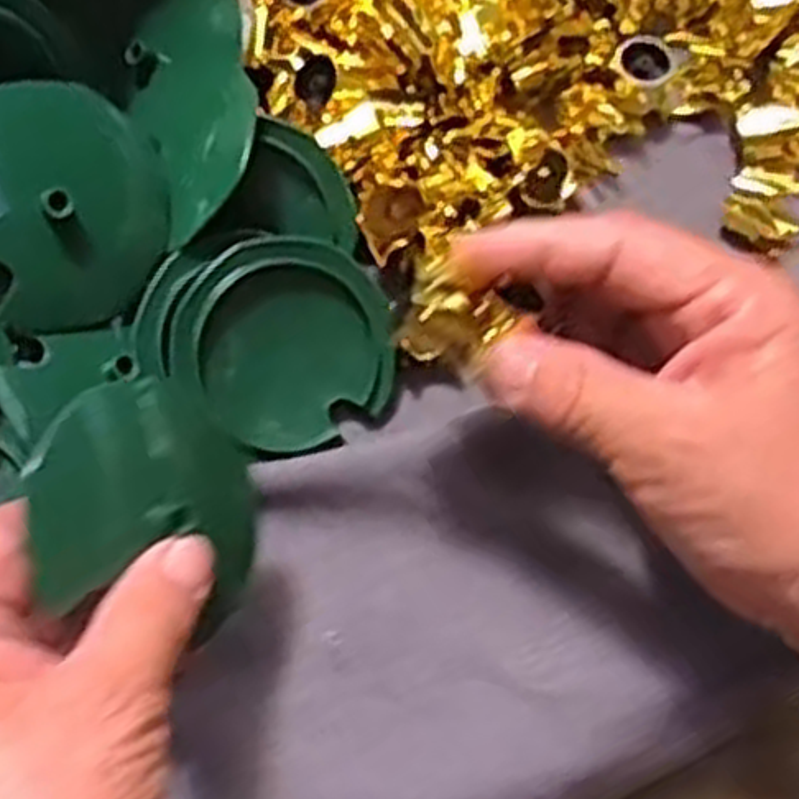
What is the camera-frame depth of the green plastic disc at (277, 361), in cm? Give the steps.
Edge pixels: (158, 352), (394, 352)
Actual span across the line of sight ≈ 7.9 cm
Span in the image = 394 − 158 = 236 px
Focal length ≈ 1210 px
Depth = focal length × actual span / span in the image = 1210 × 7.9 / 236 = 40.5 cm
